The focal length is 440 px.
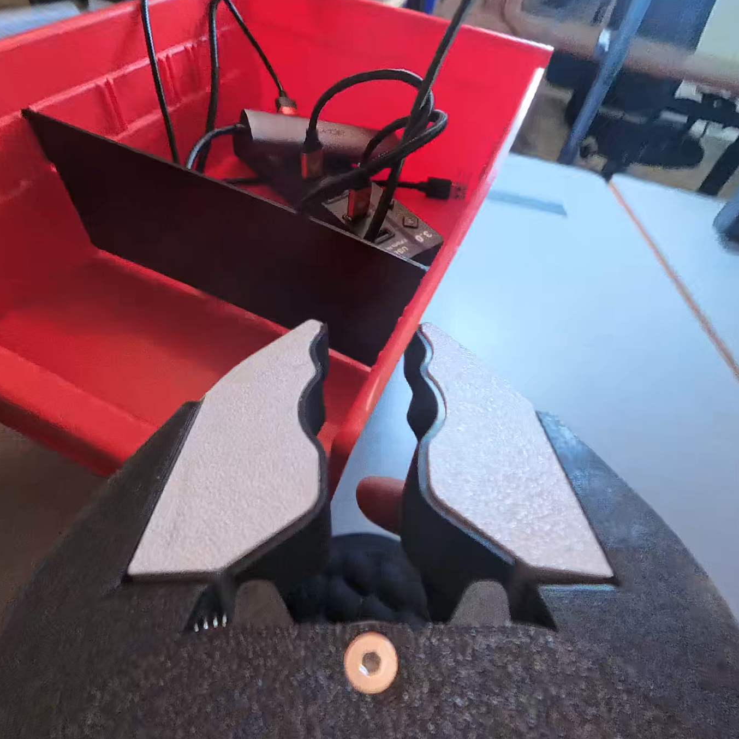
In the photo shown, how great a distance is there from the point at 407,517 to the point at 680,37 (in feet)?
9.256

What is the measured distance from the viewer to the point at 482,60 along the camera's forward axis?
264mm

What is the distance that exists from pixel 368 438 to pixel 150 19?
0.262 metres

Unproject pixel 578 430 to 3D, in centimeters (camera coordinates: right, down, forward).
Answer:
(14.5, 4.2, 30.4)

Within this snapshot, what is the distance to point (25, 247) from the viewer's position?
0.683 ft

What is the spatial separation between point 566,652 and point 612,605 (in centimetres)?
1.3

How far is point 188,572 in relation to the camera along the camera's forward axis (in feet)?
0.209

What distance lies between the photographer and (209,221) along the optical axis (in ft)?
0.618

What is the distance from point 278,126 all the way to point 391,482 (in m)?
0.225

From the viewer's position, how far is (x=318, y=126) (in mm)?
272

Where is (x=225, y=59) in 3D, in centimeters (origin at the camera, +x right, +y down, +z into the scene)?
(-9.5, -20.5, 28.4)

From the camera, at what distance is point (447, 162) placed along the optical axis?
307 millimetres

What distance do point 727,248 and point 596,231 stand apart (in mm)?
188

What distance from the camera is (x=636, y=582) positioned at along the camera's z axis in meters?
0.062

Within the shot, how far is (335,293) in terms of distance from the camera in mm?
190

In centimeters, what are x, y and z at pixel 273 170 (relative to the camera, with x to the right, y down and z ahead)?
(-6.1, -12.6, 27.5)

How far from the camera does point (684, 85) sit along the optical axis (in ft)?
5.732
